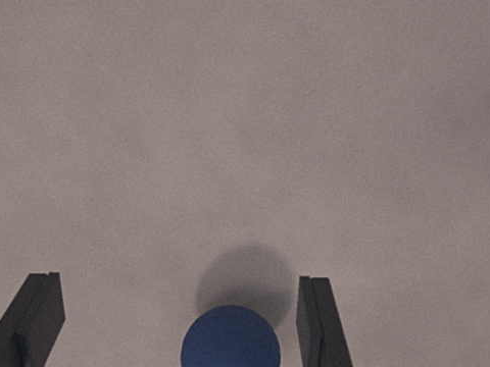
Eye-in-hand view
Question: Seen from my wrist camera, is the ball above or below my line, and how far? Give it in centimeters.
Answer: Target offset 6.8 centimeters down.

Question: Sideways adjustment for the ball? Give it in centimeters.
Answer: It's 0.9 centimeters to the right.

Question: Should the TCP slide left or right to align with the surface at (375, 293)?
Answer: That's right.

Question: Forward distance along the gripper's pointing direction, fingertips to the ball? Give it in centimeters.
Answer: Close to 6.8 centimeters.

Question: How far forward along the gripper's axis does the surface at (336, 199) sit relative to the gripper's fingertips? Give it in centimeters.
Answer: The surface at (336, 199) is 10.1 centimeters ahead.

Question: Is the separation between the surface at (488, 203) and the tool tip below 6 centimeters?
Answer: No.

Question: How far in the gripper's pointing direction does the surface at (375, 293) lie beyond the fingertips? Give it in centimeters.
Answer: Looks like 9.8 centimeters.

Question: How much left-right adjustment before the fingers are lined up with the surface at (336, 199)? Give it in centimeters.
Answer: I'd say 5.0 centimeters to the right.

